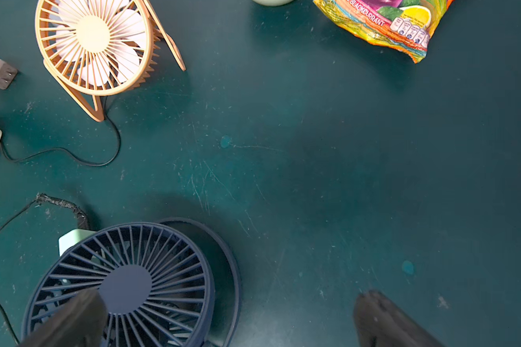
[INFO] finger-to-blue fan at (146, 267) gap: 0.14 m.
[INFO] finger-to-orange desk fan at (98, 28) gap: 0.32 m.
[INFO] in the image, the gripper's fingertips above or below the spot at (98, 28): Below.
